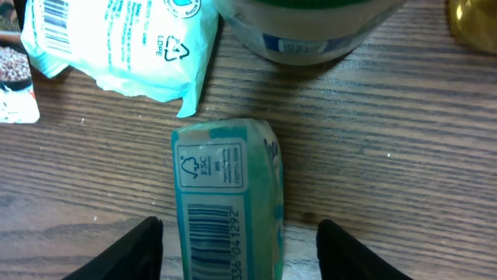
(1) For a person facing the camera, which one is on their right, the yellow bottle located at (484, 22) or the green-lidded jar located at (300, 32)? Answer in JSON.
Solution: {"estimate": "the green-lidded jar"}
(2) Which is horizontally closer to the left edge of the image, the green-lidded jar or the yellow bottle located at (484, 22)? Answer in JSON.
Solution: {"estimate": "the green-lidded jar"}
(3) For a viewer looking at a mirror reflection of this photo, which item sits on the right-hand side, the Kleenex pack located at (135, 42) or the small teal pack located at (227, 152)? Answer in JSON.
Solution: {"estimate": "the Kleenex pack"}
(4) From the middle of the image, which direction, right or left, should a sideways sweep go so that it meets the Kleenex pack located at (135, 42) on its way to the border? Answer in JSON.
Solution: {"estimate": "left"}
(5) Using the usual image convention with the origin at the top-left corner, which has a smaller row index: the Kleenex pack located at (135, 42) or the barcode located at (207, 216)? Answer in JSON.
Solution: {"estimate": "the Kleenex pack"}
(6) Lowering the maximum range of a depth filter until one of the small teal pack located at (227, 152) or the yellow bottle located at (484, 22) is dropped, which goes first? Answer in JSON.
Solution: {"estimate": "the yellow bottle"}
